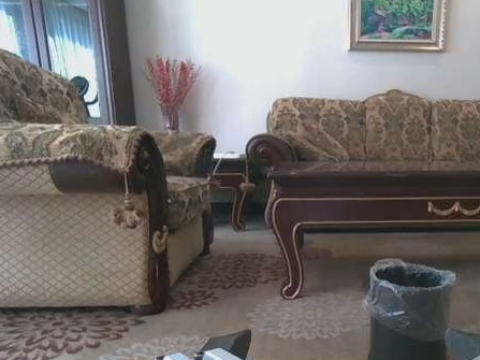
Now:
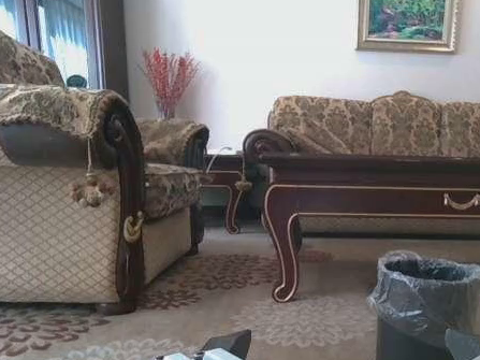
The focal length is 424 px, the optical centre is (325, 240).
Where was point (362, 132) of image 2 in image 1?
[356, 131]
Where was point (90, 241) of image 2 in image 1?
[125, 254]
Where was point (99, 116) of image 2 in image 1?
[133, 152]
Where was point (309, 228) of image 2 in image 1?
[310, 225]
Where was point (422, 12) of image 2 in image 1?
[411, 12]
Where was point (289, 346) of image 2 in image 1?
[298, 339]
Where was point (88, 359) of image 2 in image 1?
[135, 354]
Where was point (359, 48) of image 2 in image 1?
[352, 49]
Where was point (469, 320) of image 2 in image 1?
[443, 317]
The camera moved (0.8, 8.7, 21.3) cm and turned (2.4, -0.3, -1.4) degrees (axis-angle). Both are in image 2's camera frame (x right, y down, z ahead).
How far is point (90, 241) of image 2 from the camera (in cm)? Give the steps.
In image 1: (125, 254)
Lens distortion: small
Without the rotation = (125, 254) rotated by (-2.4, 0.3, 1.4) degrees = (127, 267)
Disparity in x = 127 - 90 = 37 px
Pixels from centre = 127 - 325 = -198 px
Depth = (focal length × move right - pixels from centre × move ahead) / disparity = (424 × 0.8 - (-198) × 21.3) / 37 = (339.2 - (-4217.4)) / 37 = 4556.6 / 37 = 123.2 cm
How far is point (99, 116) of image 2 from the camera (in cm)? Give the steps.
In image 1: (133, 152)
Lens distortion: small
Without the rotation = (133, 152) rotated by (-2.4, 0.3, 1.4) degrees = (139, 166)
Disparity in y = 166 - 116 = 50 px
Pixels from centre = 166 - 240 = -74 px
Depth = (focal length × move down - pixels from centre × move ahead) / disparity = (424 × 8.7 - (-74) × 21.3) / 50 = (3688.8 - (-1576.2)) / 50 = 5265 / 50 = 105.3 cm
